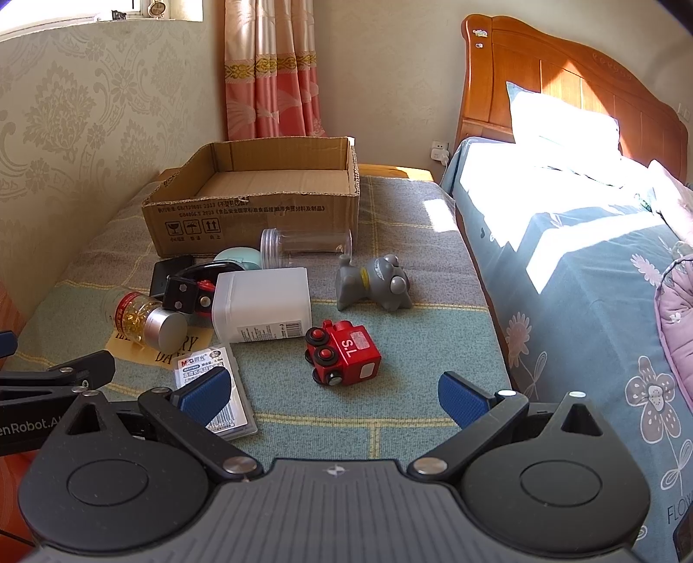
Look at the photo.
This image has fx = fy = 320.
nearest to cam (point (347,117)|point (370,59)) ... Point (370,59).
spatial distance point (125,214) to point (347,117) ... 123.2 centimeters.
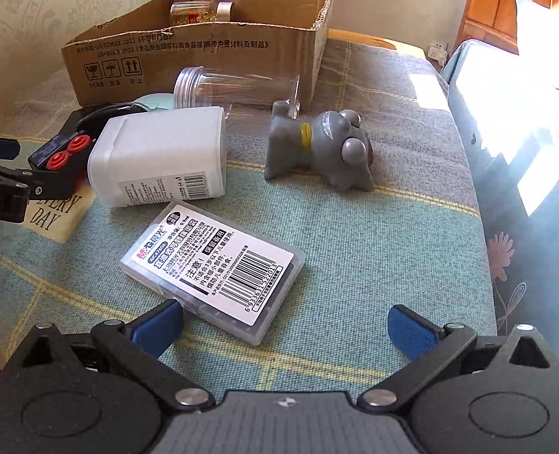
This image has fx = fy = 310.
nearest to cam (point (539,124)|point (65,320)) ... Point (65,320).
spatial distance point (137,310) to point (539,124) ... 84.0 centimeters.
